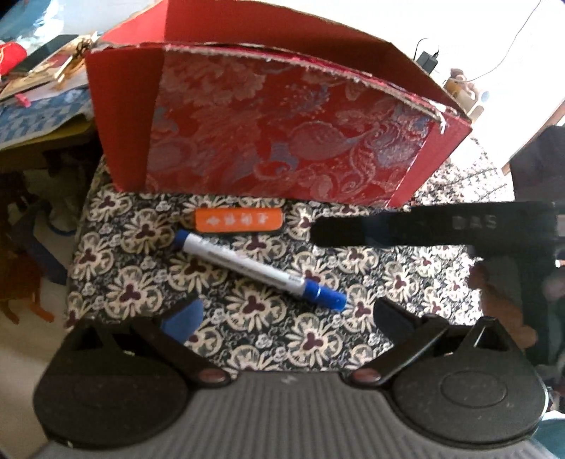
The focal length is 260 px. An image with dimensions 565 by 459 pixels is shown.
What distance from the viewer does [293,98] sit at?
143 millimetres

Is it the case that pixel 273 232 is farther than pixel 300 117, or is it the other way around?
pixel 273 232

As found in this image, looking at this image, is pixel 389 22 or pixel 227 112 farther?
pixel 389 22

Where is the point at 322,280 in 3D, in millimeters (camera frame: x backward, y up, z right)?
(-206, -36, 26)

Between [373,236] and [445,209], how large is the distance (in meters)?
0.041

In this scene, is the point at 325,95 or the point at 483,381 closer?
the point at 483,381

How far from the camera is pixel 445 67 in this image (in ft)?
2.131

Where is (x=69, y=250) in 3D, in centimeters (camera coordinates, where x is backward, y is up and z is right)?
(-52.2, -4.3, -59.8)

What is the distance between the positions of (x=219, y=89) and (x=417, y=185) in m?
0.210

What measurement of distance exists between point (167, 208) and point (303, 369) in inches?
6.36

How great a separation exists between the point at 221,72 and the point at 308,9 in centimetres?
62.7

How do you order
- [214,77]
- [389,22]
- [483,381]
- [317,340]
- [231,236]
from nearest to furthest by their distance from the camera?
[483,381] → [214,77] → [317,340] → [231,236] → [389,22]

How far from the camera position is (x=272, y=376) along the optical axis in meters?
0.060

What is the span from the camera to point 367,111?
15.7cm

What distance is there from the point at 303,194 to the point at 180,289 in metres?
0.131

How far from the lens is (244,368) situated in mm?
156

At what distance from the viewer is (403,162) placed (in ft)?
0.682

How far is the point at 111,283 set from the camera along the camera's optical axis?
155 mm

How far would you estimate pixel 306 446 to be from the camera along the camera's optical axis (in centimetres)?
3.8

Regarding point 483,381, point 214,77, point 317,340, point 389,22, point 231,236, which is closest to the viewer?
point 483,381

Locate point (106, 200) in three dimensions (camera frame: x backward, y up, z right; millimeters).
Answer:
(-183, 30, -157)

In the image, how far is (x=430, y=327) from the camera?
0.266 ft

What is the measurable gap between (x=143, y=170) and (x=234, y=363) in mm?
155
